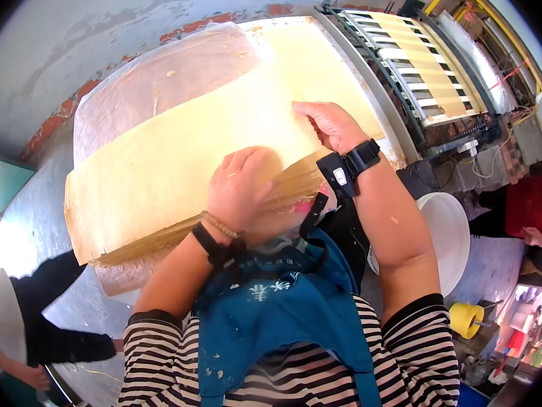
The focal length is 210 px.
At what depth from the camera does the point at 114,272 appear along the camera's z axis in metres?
0.466

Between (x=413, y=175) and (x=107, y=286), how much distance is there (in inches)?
61.71

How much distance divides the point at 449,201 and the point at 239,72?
3.102 ft

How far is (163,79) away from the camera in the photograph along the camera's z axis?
52.2 cm

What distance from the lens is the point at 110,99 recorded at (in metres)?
0.511

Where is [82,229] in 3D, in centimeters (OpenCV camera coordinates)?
(-49.8, 6.8, 37.7)

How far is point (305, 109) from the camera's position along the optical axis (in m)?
0.333

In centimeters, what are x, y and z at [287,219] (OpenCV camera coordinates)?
(4.0, 3.8, 49.9)

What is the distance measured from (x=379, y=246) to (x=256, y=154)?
0.253 meters

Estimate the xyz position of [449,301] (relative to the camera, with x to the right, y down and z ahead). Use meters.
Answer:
(1.310, 0.703, 0.962)

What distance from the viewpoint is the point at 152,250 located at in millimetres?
468

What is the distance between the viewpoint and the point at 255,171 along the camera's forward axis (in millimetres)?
336

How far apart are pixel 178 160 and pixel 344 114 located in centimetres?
33.6

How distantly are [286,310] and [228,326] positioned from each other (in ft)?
0.260

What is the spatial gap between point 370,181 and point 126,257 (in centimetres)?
58.4

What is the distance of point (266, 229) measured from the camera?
49.1cm

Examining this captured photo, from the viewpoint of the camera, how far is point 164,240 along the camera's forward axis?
45.0cm

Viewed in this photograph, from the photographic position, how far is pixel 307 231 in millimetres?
530
